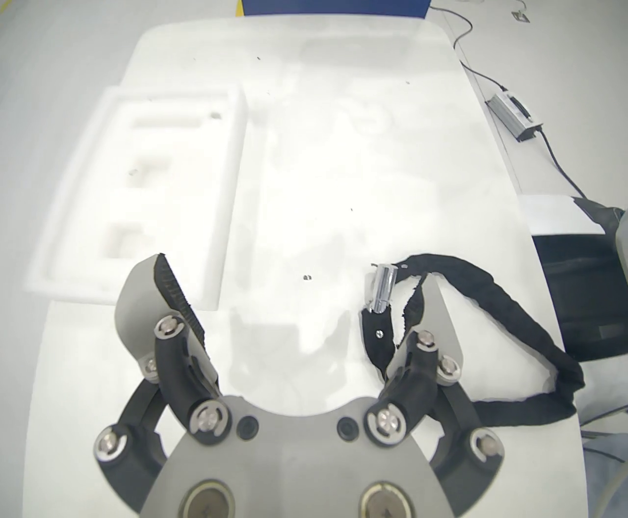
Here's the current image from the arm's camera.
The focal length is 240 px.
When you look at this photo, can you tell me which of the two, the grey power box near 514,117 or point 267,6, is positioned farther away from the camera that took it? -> grey power box near 514,117
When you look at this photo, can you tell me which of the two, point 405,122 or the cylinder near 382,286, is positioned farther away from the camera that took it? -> point 405,122
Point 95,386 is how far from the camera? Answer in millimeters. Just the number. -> 234
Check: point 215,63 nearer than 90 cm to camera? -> Yes
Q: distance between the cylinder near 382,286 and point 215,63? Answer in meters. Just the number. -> 0.461
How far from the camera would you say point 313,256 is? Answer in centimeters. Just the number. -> 27.9
